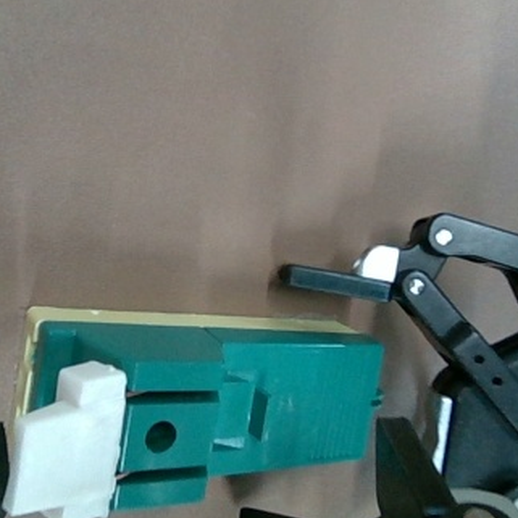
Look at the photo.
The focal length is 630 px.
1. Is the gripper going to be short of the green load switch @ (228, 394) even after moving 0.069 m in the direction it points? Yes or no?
no
